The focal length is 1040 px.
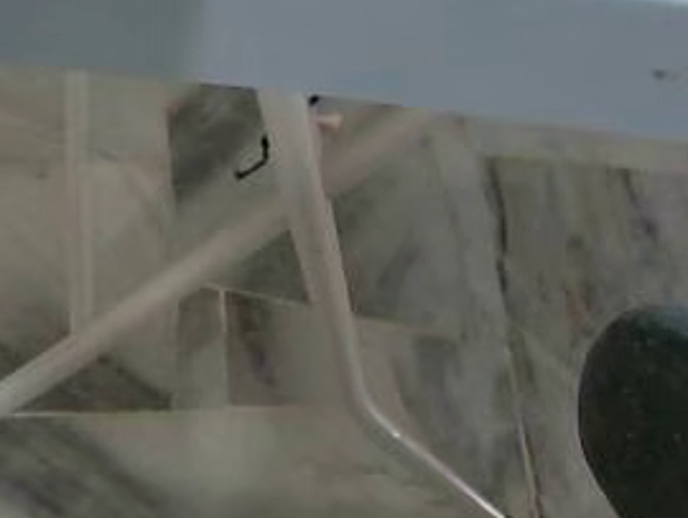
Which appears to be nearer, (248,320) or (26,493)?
(26,493)

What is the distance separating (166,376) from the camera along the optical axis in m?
0.933

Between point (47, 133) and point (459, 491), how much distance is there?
0.526 m

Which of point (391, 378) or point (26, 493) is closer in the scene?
point (26, 493)

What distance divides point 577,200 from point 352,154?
680 millimetres

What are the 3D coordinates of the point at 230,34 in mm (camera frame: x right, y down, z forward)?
(-21, -42, 193)

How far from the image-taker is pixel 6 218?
95.6 cm

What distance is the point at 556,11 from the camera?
20.6 centimetres

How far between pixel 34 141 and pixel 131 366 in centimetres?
25.9

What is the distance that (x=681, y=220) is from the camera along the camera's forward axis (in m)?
1.307

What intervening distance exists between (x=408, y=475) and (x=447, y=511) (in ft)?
0.153

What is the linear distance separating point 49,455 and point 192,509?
131 mm

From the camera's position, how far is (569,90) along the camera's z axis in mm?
220

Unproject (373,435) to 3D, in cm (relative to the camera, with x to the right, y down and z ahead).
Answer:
(2.3, 14.9, 88.4)

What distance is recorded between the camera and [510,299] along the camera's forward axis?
1.137 m

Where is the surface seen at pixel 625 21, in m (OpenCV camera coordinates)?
(0.054, -0.046, 0.212)

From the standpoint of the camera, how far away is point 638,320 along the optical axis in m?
0.102

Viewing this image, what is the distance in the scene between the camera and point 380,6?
0.197m

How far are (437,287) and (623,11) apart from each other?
0.902m

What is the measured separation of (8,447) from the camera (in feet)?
2.790
